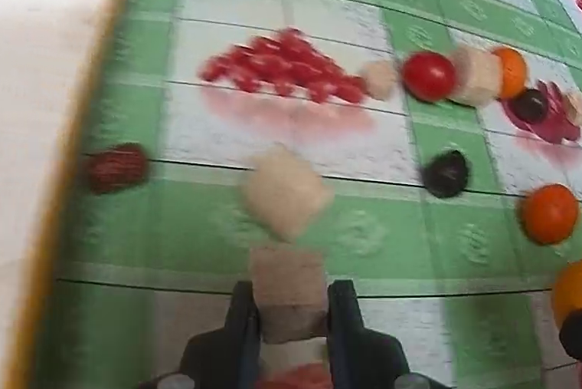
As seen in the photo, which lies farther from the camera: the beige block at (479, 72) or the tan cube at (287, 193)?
The beige block is more distant.

